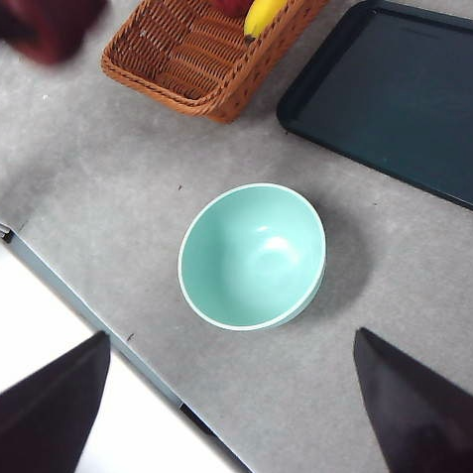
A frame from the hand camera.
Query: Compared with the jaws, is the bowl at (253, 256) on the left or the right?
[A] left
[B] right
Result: B
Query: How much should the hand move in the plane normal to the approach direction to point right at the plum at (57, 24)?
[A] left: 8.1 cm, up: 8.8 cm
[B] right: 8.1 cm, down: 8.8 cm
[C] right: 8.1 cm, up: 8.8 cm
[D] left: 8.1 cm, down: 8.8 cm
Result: A
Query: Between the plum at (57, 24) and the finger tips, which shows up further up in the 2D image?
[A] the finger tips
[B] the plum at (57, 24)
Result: B
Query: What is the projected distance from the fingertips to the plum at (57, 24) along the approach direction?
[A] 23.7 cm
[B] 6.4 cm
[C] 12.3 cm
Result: C
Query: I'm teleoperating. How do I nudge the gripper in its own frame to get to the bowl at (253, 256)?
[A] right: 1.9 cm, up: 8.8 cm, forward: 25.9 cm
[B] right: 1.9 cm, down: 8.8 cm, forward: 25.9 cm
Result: B
